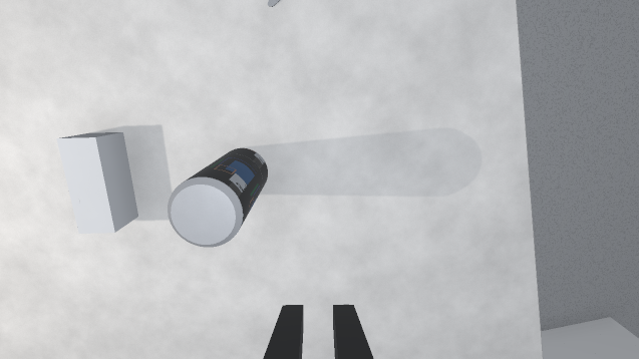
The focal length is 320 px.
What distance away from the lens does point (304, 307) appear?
399 mm

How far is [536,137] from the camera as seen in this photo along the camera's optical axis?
3.416 feet

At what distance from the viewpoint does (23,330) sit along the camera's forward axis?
1.319ft

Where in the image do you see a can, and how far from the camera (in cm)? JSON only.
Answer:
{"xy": [218, 199], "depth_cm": 22.1}

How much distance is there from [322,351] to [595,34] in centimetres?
118.9

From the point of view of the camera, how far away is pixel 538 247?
3.743 ft

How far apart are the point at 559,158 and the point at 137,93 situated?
1.22m

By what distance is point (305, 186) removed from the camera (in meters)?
0.36

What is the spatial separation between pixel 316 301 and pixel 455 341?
0.19 metres

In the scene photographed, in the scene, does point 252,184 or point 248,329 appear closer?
point 252,184

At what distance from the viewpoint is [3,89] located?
0.33 meters

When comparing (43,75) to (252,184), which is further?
(43,75)

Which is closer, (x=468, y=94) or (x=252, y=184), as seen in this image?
(x=252, y=184)

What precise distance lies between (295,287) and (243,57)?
10.53 inches

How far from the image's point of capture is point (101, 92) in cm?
33.1

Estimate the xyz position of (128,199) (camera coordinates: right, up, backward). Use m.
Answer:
(-0.206, -0.021, -0.348)

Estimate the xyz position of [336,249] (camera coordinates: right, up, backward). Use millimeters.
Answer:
(20, -83, -379)

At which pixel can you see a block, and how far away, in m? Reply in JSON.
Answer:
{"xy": [98, 181], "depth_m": 0.309}

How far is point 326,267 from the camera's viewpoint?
38.5 cm
